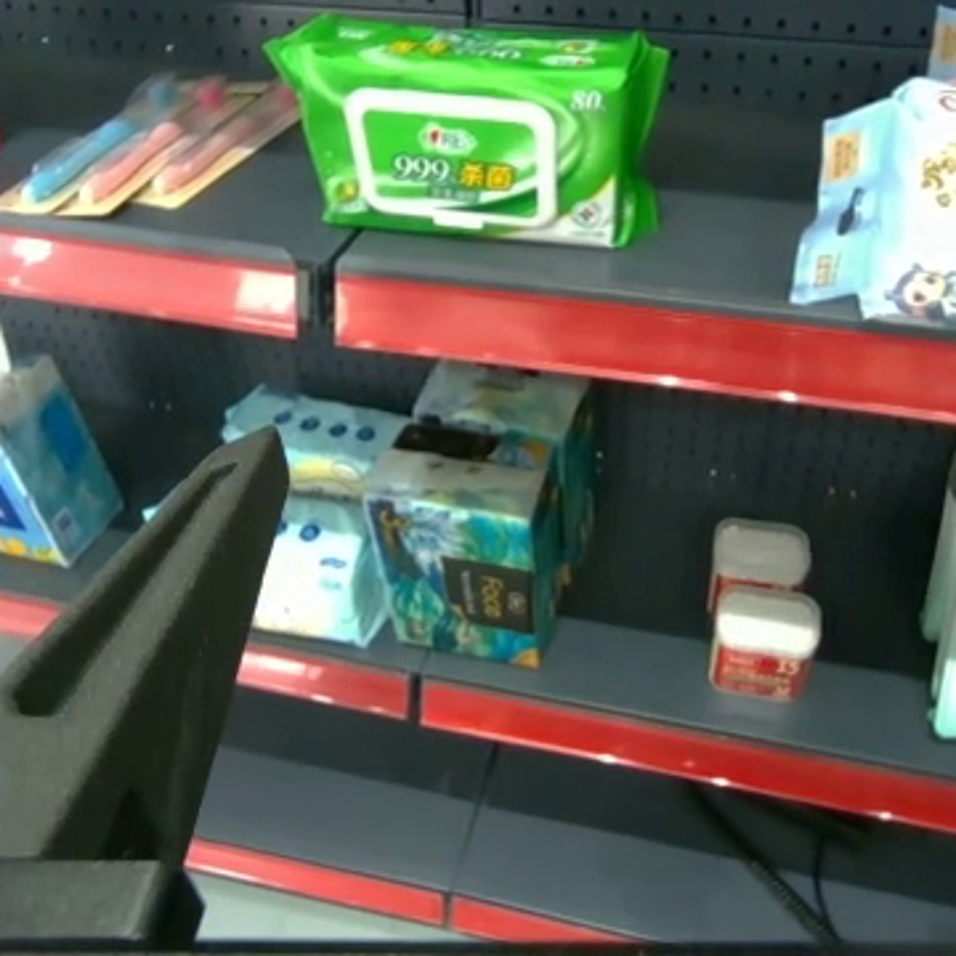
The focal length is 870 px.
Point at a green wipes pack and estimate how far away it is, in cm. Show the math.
Pixel: (474, 123)
Edge pixels: (304, 119), (643, 142)
Size in the image = sqrt((643 - 304)^2 + (142 - 119)^2) = 340 px
Actual size ≈ 18.5 cm
Distance = focal length * actual size / size in the image = 870 * 18.5 / 340 = 47.3 cm
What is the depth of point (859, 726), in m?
0.71
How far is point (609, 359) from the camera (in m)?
0.47
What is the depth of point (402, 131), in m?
0.46
